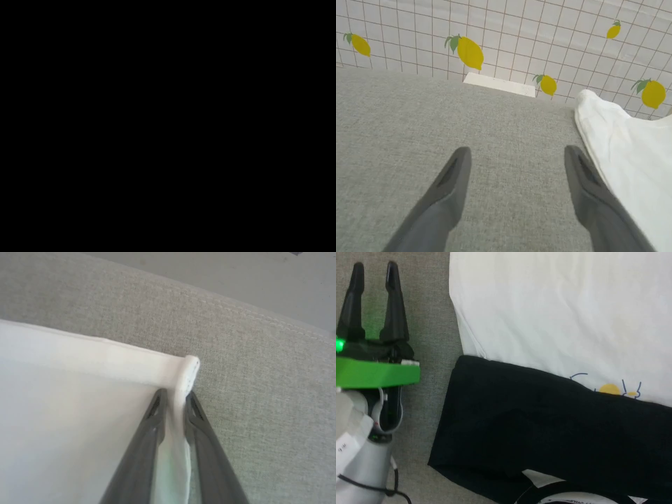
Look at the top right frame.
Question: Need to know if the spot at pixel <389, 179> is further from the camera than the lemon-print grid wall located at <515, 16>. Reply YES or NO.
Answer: NO.

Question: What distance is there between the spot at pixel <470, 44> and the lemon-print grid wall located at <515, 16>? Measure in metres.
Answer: 0.154

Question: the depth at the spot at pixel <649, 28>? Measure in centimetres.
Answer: 66.6

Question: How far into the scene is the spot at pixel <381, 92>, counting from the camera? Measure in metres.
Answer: 0.252

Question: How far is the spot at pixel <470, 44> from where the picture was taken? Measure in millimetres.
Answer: 741

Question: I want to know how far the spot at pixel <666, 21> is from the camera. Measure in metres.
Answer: 0.650

